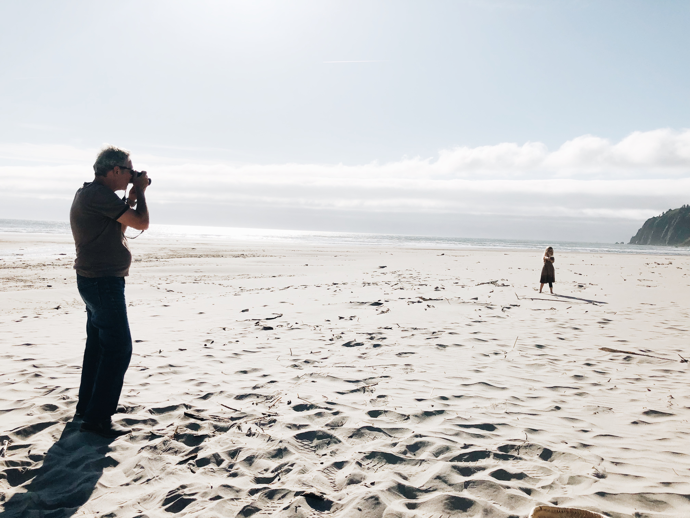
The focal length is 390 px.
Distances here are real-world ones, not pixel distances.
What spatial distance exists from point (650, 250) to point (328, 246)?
55431 mm

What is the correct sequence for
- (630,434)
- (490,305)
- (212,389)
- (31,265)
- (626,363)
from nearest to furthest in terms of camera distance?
(630,434) → (212,389) → (626,363) → (490,305) → (31,265)

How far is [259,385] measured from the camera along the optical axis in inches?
173

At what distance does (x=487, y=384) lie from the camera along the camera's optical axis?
446 cm

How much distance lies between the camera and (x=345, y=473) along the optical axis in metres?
2.83

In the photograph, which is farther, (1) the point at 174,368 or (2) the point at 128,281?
(2) the point at 128,281

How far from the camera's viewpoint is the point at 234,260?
22016 mm

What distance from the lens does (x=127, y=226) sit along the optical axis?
328cm

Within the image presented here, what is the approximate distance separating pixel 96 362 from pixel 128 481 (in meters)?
1.25

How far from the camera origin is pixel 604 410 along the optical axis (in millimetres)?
3863

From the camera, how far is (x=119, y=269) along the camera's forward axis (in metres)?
3.27

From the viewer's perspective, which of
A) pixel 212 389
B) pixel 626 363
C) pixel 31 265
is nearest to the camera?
pixel 212 389

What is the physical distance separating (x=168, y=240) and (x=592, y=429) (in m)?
41.4

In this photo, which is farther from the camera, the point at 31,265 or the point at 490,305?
the point at 31,265

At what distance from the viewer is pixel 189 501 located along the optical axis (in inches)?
100

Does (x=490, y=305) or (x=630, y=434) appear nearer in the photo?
(x=630, y=434)

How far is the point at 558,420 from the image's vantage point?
363 cm

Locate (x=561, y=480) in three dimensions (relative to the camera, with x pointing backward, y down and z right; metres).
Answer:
(-2.74, 1.57, 1.54)

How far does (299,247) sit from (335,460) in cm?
3741

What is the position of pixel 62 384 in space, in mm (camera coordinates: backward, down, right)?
(-4289, 1394, -3137)

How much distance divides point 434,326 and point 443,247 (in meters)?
45.8

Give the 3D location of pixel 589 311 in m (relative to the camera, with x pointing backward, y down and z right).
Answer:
(-8.85, 1.19, 5.60)

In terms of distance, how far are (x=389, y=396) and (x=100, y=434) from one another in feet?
8.76
